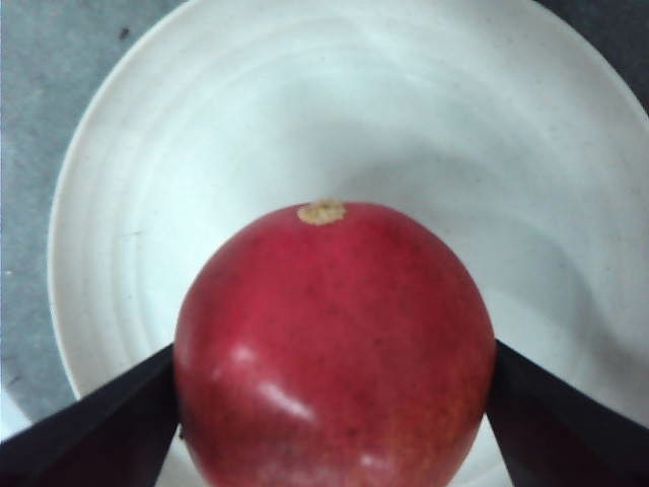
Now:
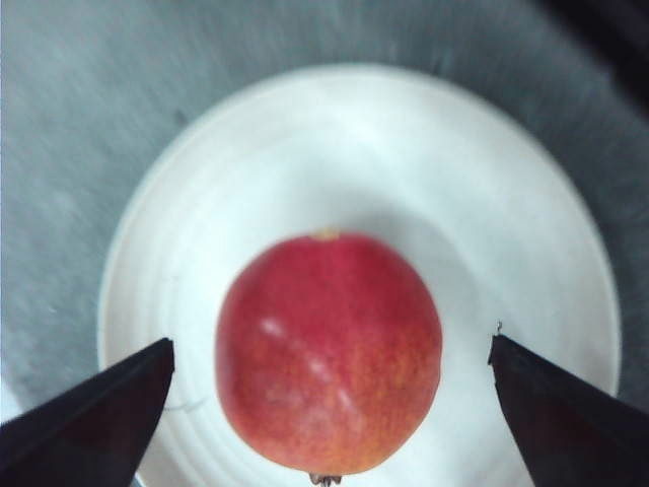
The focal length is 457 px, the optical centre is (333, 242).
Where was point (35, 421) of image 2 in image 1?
on the gripper
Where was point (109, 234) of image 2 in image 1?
[56, 184]
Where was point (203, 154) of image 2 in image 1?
[148, 79]
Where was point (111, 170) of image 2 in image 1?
[48, 105]
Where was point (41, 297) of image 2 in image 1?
out of view
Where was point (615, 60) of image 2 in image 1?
out of view
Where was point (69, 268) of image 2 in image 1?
[20, 225]
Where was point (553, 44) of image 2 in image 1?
out of view
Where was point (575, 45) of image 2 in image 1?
out of view
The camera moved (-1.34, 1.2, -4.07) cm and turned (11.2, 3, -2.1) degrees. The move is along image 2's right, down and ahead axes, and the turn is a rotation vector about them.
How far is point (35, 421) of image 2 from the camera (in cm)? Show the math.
In image 1: it moves with the camera, so can't triangulate
Depth by eye ~ 8.1 cm
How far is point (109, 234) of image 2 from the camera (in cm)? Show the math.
In image 1: (56, 184)
Lens distortion: small
With the camera's turn undone = (56, 184) rotated by (-11.2, -3, 2.1) degrees = (25, 262)
Shift in x = 25 - 109 = -84 px
Pixels from centre = 25 - 333 = -308 px
Depth = (focal length * move right - pixels from centre * move ahead) / shift = (457 * (-1.34) - (-308) * (-4.07)) / (-84) = (-612.38 - 1253.56) / (-84) = -1865.94 / (-84) = 22.2 cm
